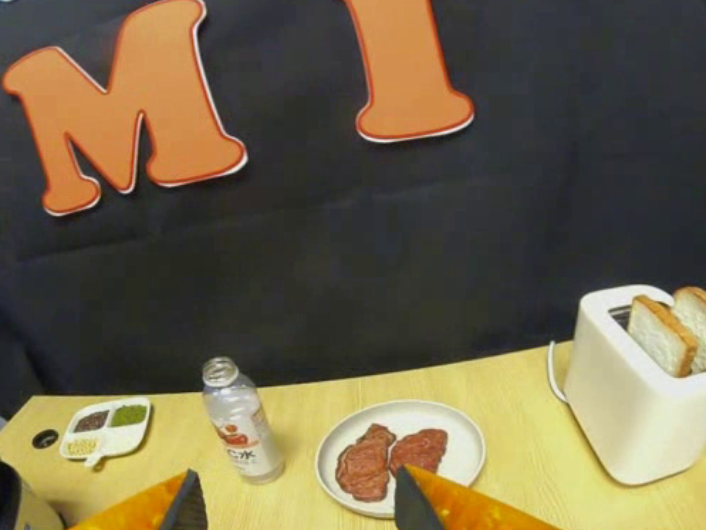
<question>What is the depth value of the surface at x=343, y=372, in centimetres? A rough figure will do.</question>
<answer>73 cm.</answer>
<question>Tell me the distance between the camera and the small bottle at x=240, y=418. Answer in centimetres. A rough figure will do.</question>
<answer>45 cm.</answer>
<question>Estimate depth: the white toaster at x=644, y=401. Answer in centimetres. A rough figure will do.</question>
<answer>33 cm.</answer>
